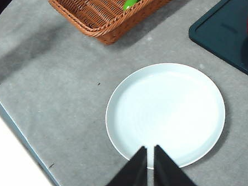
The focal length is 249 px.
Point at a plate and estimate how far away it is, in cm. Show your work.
Location: (165, 113)
Endpoints: (105, 118), (224, 112)
Size in pixels = sqrt((224 - 105)^2 + (118 - 112)^2) = 119 px
Real size: about 18.5 cm
Distance = focal length * real size / size in pixels = 249 * 18.5 / 119 = 38.7 cm
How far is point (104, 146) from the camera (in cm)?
39.3
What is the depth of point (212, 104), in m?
0.394
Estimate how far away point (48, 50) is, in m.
0.530
